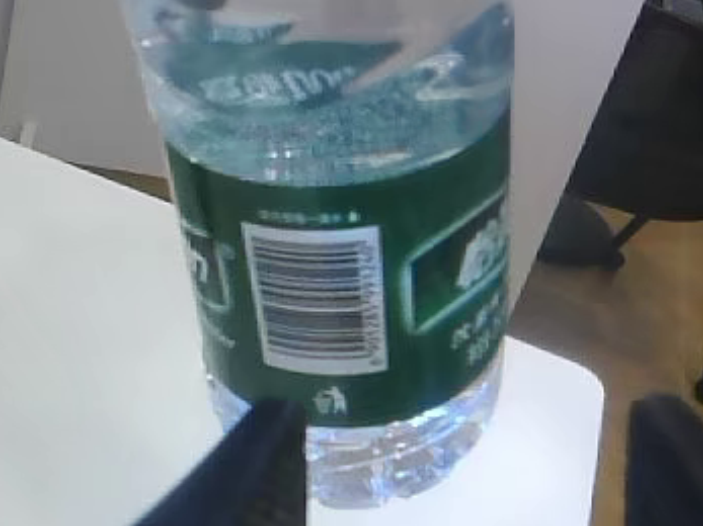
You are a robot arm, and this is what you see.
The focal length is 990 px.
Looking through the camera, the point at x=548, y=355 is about 0.833 m away.
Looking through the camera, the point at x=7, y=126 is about 2.070 m away.
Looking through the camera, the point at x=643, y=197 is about 1.876 m away.
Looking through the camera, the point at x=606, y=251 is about 2.421 m away.
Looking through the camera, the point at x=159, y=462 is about 0.625 m away.
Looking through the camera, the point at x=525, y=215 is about 1.701 m away.
